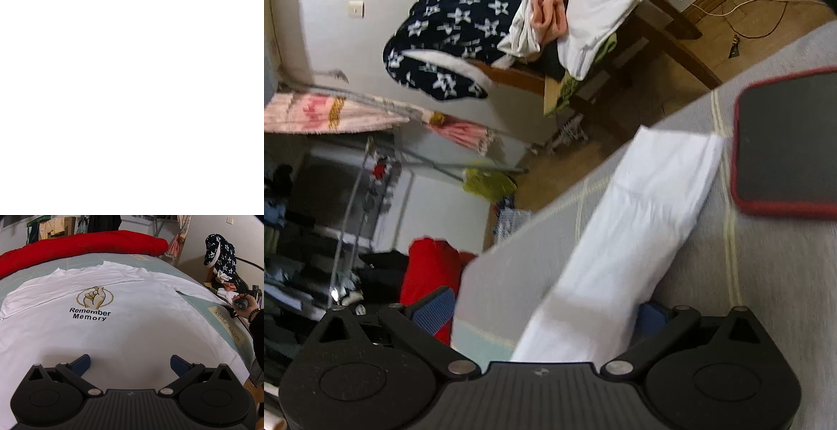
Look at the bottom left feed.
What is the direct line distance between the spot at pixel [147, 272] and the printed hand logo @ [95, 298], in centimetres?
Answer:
approx. 26.4cm
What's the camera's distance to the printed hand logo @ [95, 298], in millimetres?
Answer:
approx. 239mm
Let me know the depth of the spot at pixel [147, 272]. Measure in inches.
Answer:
approx. 16.5in
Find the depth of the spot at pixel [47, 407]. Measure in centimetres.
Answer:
approx. 3.9cm
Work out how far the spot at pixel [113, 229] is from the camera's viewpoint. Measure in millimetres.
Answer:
approx. 1446mm
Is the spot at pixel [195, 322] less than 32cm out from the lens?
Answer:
yes
